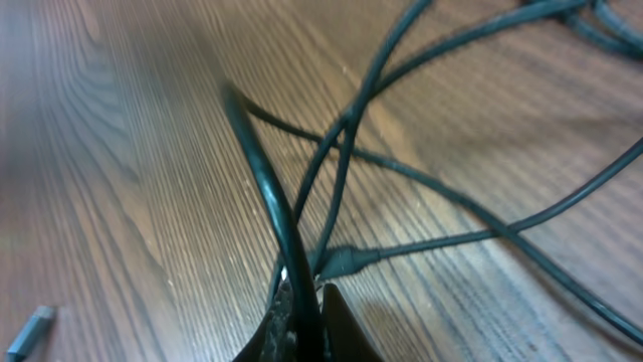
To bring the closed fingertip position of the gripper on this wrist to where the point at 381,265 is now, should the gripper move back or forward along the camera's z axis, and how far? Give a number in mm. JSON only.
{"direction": "forward", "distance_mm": 63}

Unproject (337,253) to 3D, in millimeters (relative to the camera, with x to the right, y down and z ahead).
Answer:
(9, 38, 164)

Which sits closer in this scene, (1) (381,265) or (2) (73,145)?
(1) (381,265)

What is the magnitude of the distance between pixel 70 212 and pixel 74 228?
0.02 metres

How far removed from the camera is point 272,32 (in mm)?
245

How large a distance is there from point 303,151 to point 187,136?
0.302 ft

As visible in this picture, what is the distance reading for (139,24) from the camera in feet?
1.01

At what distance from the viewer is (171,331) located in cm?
17.8

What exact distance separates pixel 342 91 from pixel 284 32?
0.248 feet

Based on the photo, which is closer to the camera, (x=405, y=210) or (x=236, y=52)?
(x=405, y=210)

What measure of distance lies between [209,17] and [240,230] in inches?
7.72

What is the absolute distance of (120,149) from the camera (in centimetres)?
24.8

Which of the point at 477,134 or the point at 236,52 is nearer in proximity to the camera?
the point at 477,134

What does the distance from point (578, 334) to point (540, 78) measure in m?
0.12

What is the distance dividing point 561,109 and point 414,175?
0.255ft

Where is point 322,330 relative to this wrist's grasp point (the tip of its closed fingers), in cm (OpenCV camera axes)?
(0.1, -0.2, -2.3)

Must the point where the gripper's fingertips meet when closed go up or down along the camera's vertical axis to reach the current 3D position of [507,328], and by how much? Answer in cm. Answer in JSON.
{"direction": "down", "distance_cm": 2.6}

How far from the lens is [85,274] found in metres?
0.21

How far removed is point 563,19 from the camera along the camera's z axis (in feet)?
0.58

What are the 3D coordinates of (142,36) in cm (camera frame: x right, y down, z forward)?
(-16.2, -13.1, 29.7)

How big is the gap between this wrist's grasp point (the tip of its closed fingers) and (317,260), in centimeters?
7.1

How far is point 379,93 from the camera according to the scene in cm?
19.4

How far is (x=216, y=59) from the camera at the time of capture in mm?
253

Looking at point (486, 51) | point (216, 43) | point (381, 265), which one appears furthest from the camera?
point (216, 43)

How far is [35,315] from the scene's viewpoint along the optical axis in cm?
21.0

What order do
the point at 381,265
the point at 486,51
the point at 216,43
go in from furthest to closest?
the point at 216,43 > the point at 486,51 > the point at 381,265

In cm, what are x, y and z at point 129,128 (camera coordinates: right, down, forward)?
(-14.9, -4.0, 25.4)
